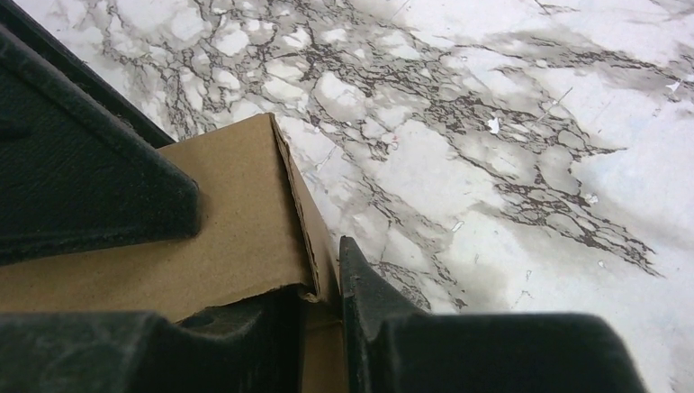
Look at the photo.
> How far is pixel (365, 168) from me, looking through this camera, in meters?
I'd estimate 0.199 meters.
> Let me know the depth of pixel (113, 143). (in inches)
2.9 inches from the camera.
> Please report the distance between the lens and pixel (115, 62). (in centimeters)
It's 26.4 centimeters away.
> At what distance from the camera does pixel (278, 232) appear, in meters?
Depth: 0.086 meters.
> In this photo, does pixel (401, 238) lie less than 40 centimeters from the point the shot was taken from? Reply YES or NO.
YES
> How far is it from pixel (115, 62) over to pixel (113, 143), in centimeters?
Roughly 23.7 centimeters in a straight line.
